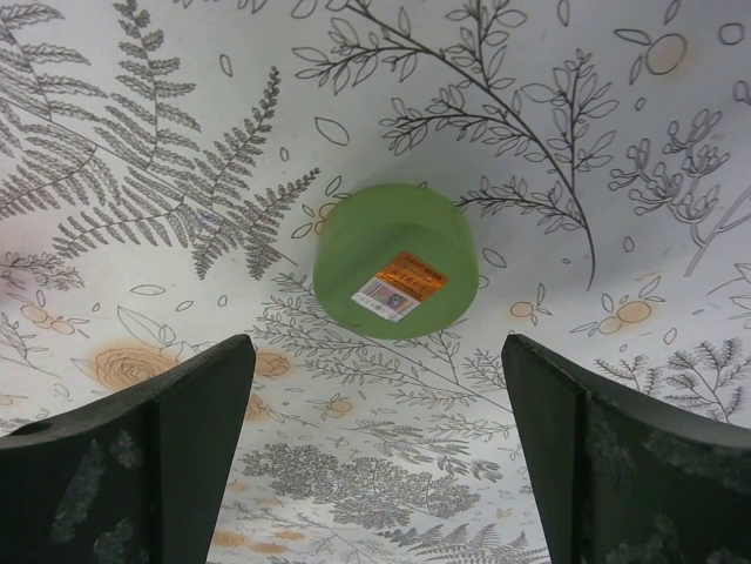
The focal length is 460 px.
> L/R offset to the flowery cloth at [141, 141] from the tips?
6.3 cm left
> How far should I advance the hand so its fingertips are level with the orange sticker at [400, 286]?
0.6 cm
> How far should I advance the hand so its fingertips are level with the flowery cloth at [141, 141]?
2.9 cm
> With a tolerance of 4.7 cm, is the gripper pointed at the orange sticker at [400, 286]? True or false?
True
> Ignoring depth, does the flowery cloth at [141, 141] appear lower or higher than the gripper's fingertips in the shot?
Higher
